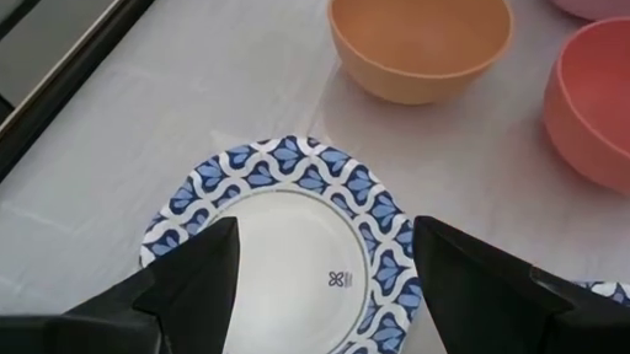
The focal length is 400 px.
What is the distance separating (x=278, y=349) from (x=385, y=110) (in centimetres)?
23.0

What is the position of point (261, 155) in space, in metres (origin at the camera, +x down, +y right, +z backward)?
(-0.017, -0.042, -0.308)

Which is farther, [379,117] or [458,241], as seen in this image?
[379,117]

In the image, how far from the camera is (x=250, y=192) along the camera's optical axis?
32.4 centimetres

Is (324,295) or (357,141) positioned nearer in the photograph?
(324,295)

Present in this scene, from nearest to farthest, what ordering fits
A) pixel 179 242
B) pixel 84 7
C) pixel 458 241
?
pixel 458 241, pixel 179 242, pixel 84 7

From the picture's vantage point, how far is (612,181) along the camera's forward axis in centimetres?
30.2

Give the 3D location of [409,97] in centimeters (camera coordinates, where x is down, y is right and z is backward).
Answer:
(-6.7, 7.9, -34.0)

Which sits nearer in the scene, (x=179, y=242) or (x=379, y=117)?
(x=179, y=242)

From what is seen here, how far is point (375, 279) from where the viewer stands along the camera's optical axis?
0.950 ft

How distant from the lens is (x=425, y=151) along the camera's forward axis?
361 mm

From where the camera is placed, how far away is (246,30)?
16.84 inches

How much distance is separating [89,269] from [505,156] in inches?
14.18

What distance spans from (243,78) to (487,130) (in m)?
0.238

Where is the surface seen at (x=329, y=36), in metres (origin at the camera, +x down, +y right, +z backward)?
(-0.151, 0.015, -0.426)

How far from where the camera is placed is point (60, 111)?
37.0 centimetres

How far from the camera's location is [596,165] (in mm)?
302

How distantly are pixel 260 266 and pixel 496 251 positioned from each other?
0.790 feet

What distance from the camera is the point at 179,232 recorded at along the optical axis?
11.32 inches

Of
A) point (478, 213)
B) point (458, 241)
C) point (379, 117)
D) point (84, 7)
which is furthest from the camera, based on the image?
point (84, 7)

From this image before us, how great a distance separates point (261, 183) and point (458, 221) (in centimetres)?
16.2

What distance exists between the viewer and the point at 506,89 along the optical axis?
0.397m

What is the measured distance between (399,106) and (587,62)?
16.2 centimetres
